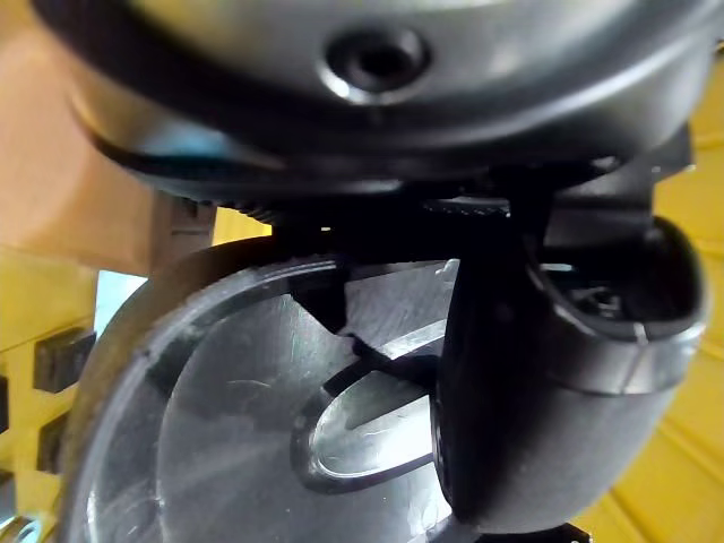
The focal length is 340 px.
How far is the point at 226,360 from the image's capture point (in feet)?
0.327

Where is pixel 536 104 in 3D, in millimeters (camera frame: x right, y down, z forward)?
(21, -25, 46)

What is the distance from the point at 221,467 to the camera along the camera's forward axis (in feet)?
0.373

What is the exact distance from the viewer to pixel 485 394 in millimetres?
70

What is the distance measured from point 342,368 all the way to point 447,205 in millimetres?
67

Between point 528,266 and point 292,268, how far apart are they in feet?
0.180

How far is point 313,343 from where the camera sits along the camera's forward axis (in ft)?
0.352

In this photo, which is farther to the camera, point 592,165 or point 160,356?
point 160,356

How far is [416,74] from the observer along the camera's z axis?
0.045 m

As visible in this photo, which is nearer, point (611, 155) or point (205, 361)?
point (611, 155)

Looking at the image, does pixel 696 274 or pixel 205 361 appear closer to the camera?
pixel 696 274

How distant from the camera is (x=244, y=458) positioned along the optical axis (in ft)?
0.386

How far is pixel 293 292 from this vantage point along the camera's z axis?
0.091 metres

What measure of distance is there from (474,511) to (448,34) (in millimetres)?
98

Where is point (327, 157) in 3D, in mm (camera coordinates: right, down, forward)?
(-8, -21, 53)

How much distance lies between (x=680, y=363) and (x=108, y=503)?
13.1 cm

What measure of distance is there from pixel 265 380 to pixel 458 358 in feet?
0.209

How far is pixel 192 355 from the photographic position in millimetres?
94

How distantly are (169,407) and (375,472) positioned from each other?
0.263 feet

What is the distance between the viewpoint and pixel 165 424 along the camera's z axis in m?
0.098

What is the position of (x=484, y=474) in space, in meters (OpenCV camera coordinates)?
(0.024, 0.042, 0.078)
